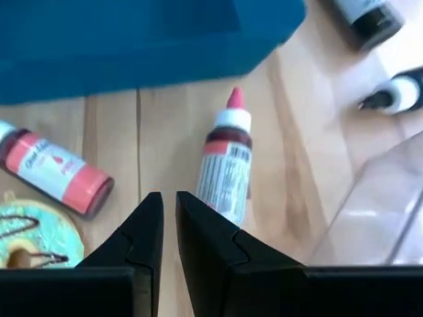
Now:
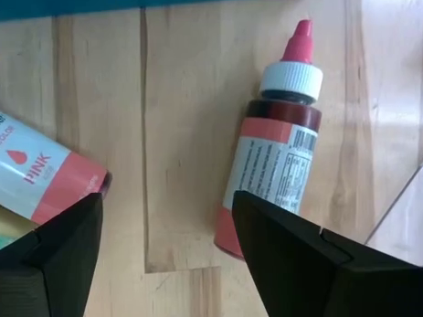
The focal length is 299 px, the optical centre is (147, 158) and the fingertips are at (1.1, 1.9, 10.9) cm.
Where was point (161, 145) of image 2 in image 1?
[150, 167]
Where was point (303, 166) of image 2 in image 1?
[240, 167]
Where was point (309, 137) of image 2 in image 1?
[241, 150]
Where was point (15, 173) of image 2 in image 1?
[56, 169]
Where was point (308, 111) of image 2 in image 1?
[241, 136]
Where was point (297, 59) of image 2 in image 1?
[233, 107]
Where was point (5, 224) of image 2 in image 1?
[46, 204]
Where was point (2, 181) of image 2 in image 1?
[48, 173]
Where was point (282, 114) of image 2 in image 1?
[223, 138]
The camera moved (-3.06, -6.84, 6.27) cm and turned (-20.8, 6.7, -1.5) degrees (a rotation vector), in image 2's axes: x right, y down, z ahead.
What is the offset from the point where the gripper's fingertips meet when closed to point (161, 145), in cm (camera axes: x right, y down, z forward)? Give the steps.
In image 1: (150, 167)
Lens distortion: small
Corrected for the turn = (150, 167) rotated by (20.8, -6.7, 1.5) degrees = (115, 54)
Parallax in y = 54 - 145 = -91 px
Pixels from centre = 54 - 158 = -104 px
Depth = (focal length * move down - pixels from centre * move ahead) / parallax = (299 * (-6.84) - (-104) * 6.27) / (-91) = (-2045.16 - (-652.08)) / (-91) = -1393.08 / (-91) = 15.3 cm
Right of the camera = (x - centre x) * depth / focal length = (161 - 147) * 15.3 / 299 = 0.7 cm
Down from the camera = (y - centre y) * depth / focal length = (145 - 158) * 15.3 / 299 = -0.7 cm
Offset = (right, down, depth) - fingertips = (0.7, -0.7, 15.3) - (1.1, 1.9, 10.9) = (-0.4, -2.6, 4.4) cm
Between the fingers? no
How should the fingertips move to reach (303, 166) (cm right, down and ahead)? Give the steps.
In image 1: (240, 167)
Lens distortion: small
Corrected for the turn = (240, 167) rotated by (20.8, -6.7, 1.5) degrees = (208, 58)
Parallax in y = 58 - 166 = -108 px
Pixels from centre = 58 - 158 = -100 px
Depth = (focal length * move down - pixels from centre * move ahead) / parallax = (299 * (-6.84) - (-100) * 6.27) / (-108) = (-2045.16 - (-627)) / (-108) = -1418.16 / (-108) = 13.1 cm
Right of the camera = (x - centre x) * depth / focal length = (303 - 147) * 13.1 / 299 = 6.8 cm
Down from the camera = (y - centre y) * depth / focal length = (166 - 158) * 13.1 / 299 = 0.4 cm
Offset = (right, down, depth) - fingertips = (6.8, 0.4, 13.1) - (1.1, 1.9, 10.9) = (5.7, -1.5, 2.2) cm
Between the fingers? no
